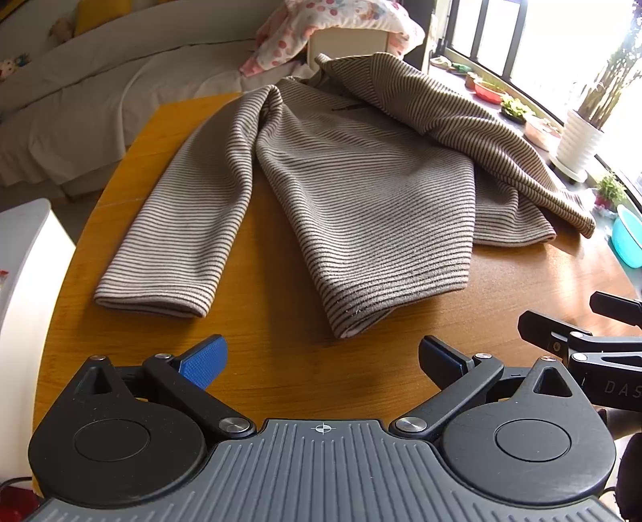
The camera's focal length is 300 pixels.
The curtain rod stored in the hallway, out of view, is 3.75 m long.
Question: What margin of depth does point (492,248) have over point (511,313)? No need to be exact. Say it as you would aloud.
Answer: Four centimetres.

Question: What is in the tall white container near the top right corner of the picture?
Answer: A plant with long stems

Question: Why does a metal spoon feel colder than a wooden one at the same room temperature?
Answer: Metal conducts heat away from the skin faster than wood does.

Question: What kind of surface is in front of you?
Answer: A wooden tabletop

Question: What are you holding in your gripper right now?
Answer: Nothing

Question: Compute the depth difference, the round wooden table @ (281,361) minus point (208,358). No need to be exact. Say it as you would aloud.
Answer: Five centimetres.

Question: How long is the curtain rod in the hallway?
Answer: The curtain rod in the hallway is 3.75 m long.

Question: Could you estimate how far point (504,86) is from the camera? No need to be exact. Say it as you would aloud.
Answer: Two hundred twelve centimetres.

